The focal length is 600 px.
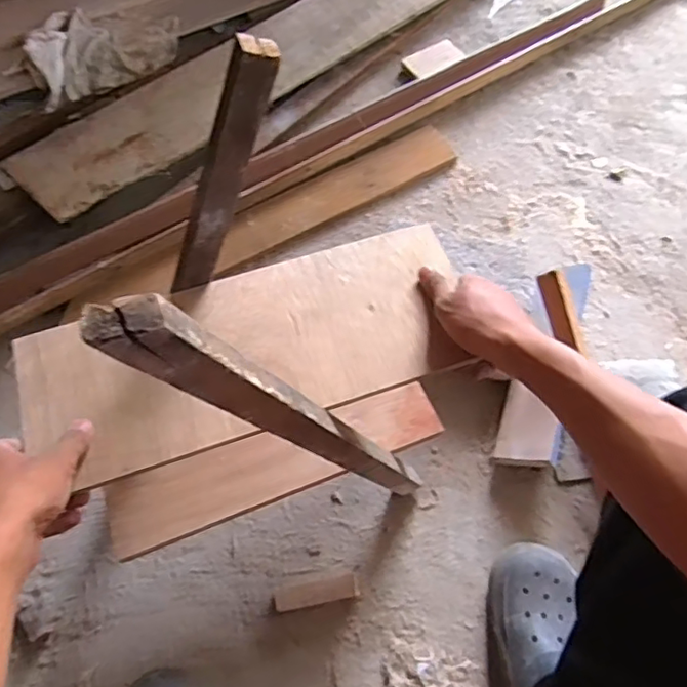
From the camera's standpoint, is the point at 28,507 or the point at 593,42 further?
the point at 593,42

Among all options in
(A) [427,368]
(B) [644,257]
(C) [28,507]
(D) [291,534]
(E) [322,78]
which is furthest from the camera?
(E) [322,78]

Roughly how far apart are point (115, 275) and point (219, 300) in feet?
1.457

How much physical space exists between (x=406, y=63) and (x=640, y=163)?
0.466 m

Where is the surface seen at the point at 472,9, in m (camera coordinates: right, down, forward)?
(0.262, -0.680, 1.221)

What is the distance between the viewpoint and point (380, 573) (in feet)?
2.517

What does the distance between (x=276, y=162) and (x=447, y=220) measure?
0.995 ft

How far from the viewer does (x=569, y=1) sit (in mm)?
1217

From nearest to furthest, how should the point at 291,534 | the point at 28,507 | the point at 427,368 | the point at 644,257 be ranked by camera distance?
the point at 28,507 → the point at 427,368 → the point at 291,534 → the point at 644,257

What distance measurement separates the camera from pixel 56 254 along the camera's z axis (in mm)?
942

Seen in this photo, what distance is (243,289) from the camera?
1.824 ft

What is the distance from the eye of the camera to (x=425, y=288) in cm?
55.1

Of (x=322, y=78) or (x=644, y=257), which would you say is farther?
(x=322, y=78)

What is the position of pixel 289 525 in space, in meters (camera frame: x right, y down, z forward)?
(-0.071, 0.239, 0.788)

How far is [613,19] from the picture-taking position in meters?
1.224

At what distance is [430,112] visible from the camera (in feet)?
3.523

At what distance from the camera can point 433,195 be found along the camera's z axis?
1024 millimetres

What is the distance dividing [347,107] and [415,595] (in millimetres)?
834

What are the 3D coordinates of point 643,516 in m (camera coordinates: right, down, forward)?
(0.176, 0.101, 0.352)

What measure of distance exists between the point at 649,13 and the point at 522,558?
1130 mm

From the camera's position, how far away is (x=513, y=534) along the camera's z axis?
78.8 cm

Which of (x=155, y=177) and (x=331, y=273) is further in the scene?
(x=155, y=177)

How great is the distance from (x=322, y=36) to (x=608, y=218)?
61.5 cm
